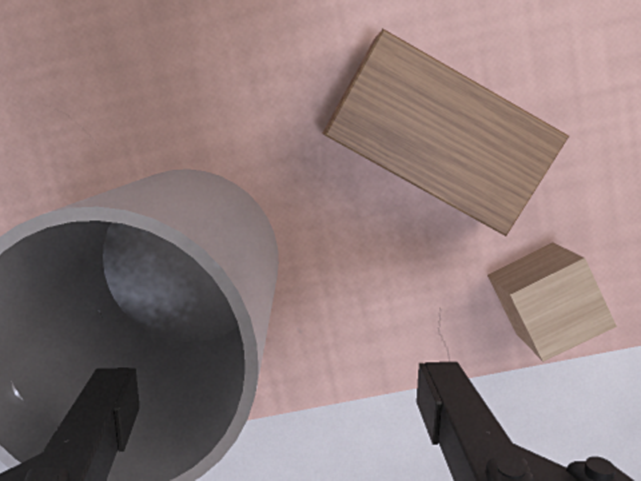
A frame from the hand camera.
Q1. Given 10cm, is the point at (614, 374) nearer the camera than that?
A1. Nope

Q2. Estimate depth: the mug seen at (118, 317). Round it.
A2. 23cm

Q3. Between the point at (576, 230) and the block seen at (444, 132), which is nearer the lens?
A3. The block seen at (444, 132)

